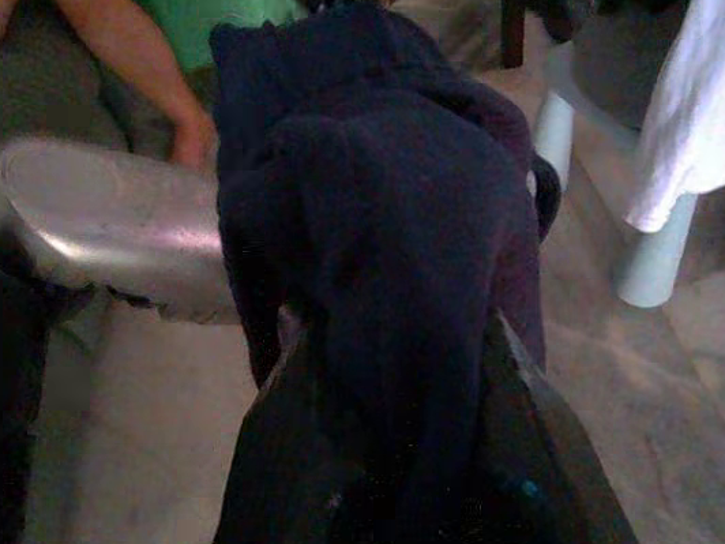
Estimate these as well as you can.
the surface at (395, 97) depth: 4 inches.
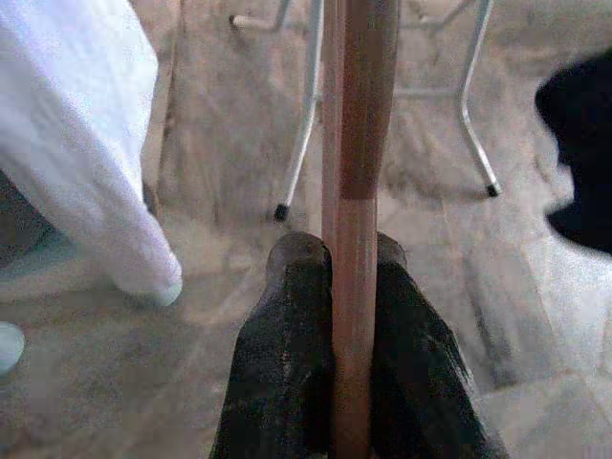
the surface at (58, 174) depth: 9 inches.
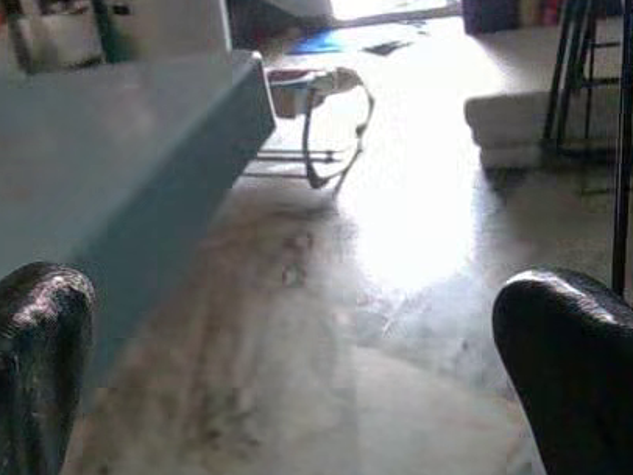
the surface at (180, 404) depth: 43 inches.
